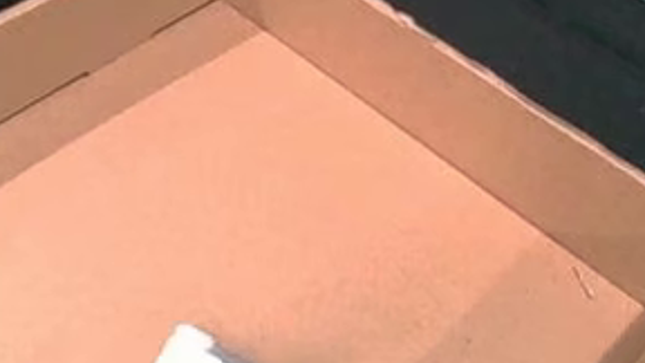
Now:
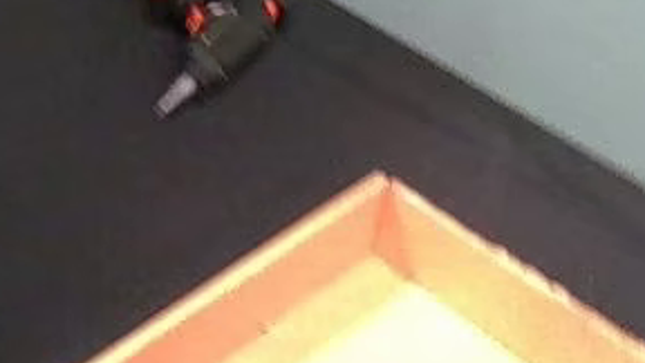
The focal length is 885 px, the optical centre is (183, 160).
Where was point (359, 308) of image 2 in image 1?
[198, 53]
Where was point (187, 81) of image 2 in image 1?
out of view
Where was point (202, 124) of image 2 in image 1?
out of view
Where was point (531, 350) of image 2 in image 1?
[379, 90]
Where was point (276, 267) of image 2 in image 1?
out of view
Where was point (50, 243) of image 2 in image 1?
out of view
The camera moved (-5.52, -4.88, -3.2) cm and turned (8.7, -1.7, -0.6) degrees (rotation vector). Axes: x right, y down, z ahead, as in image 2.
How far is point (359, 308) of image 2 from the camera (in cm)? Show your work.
Same point in image 1: (198, 53)
Lens distortion: small
Corrected for the turn = (198, 53) rotated by (-8.7, 1.7, 0.6) degrees = (225, 188)
Parallax in x = 225 − 359 = -134 px
Pixels from centre = 225 − 183 = 42 px
Depth = (focal length × move right − pixels from centre × move ahead) / parallax = (885 × (-5.52) − 42 × (-3.2)) / (-134) = (-4885.2 − (-134.4)) / (-134) = -4750.8 / (-134) = 35.5 cm
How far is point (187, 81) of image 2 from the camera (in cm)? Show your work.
Same point in image 1: out of view, so can't triangulate
Depth ≈ 44.3 cm
